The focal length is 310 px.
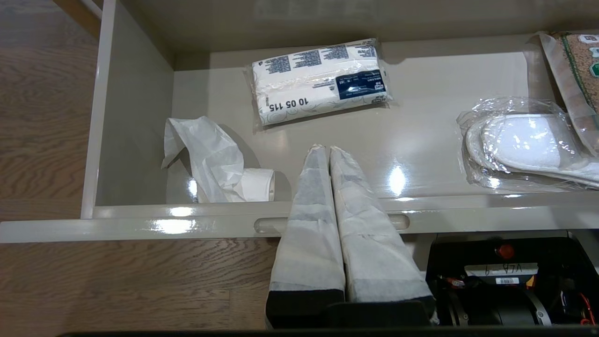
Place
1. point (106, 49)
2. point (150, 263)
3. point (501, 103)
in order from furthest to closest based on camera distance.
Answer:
1. point (150, 263)
2. point (501, 103)
3. point (106, 49)

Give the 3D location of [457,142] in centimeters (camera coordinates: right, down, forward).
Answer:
(23.9, -4.6, 45.8)

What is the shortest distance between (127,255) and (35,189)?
361 mm

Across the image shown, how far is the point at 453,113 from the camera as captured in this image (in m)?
0.467

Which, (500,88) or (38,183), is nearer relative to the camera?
(500,88)

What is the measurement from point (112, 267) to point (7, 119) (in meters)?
0.596

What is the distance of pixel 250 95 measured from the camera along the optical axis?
1.612 feet

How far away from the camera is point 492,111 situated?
0.452 meters

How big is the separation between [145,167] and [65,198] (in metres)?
0.673

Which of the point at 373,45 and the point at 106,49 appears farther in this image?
the point at 373,45

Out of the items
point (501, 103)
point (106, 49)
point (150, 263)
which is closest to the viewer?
point (106, 49)

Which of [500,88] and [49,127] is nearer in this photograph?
[500,88]

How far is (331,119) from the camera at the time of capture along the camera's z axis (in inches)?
18.75

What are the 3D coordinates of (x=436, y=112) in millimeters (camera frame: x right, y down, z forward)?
(211, -94, 470)

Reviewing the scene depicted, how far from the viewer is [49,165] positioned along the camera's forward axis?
90.6 centimetres

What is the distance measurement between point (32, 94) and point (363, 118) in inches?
42.55

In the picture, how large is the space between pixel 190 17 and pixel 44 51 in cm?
91.2

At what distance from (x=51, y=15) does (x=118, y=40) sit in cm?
96.8

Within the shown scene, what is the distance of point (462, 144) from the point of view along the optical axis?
1.498 ft

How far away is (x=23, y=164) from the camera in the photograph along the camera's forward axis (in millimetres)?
914

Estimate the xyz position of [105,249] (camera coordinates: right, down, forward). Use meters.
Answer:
(-0.546, 0.216, 0.844)

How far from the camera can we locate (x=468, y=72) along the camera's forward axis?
0.480 metres

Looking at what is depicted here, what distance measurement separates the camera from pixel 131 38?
38.9cm
